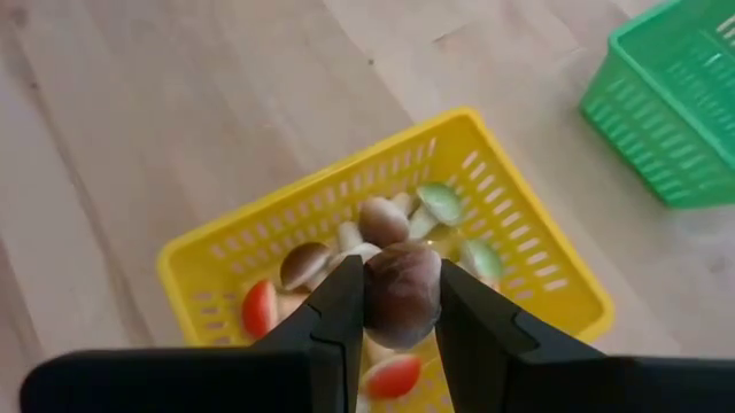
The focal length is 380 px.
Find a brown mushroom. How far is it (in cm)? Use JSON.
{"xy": [404, 269], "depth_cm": 9.3}
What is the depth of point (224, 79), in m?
0.239
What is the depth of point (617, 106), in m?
0.214
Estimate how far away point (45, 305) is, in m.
0.192
